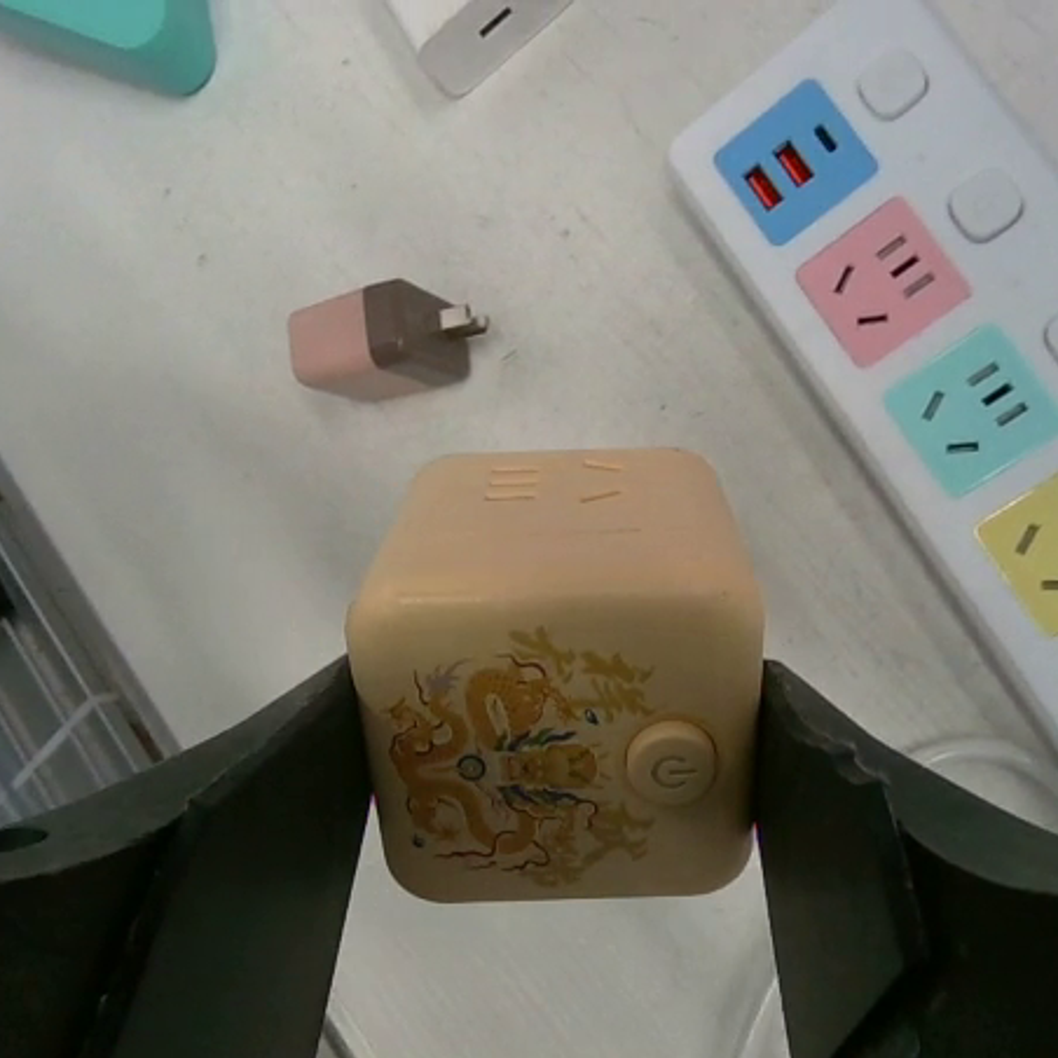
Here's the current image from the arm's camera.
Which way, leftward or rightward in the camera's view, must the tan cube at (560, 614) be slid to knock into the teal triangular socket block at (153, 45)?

Leftward.

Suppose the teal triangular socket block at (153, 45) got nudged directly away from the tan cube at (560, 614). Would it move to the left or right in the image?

Left.

